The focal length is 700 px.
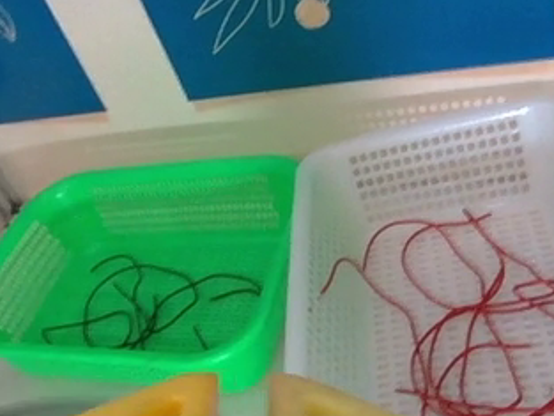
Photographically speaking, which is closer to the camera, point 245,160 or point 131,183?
point 245,160

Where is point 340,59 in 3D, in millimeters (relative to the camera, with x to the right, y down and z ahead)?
(66, -157, 728)

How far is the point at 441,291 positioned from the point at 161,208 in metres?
0.343

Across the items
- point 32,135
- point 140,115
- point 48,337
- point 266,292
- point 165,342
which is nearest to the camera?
point 266,292

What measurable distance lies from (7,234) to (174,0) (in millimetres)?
333

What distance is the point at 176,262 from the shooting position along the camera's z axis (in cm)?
80.9

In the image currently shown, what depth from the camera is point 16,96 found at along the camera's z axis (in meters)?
0.916

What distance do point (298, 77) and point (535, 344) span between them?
35.9 centimetres

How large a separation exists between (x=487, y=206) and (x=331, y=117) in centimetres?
19.4

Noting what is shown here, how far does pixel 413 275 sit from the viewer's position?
0.680 metres

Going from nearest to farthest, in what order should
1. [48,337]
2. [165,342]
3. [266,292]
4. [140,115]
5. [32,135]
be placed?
[266,292] → [165,342] → [48,337] → [140,115] → [32,135]

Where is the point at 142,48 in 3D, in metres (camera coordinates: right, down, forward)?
(-0.157, -0.186, 0.794)

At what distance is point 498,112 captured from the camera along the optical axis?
66.6cm

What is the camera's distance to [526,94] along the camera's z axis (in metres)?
0.694

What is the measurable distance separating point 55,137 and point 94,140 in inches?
2.57

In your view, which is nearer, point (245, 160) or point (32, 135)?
point (245, 160)

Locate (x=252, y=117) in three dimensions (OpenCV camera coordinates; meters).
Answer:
(-0.030, -0.107, 0.820)

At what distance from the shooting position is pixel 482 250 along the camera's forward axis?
67.5 centimetres

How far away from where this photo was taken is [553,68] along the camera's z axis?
0.665 meters

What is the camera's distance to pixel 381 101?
750 millimetres

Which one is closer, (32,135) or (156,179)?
(156,179)

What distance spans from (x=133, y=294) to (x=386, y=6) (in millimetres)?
417

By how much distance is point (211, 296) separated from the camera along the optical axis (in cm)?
75.1
